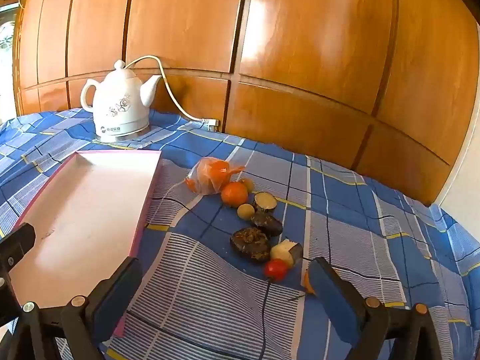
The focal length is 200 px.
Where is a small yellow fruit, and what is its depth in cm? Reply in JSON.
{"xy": [246, 211], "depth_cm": 28.0}
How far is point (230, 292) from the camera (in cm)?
17.8
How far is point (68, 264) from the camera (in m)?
0.174
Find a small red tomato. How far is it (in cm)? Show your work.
Pixel: (276, 269)
Edges: (269, 279), (282, 260)
Size in the image = √((282 − 269)² + (279 − 260)²) = 23 px
Actual size ≈ 2.5 cm
Depth = focal length × actual size ÷ size in the image = 200 × 2.5 ÷ 23 = 21.7 cm
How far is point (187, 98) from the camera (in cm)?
53.0
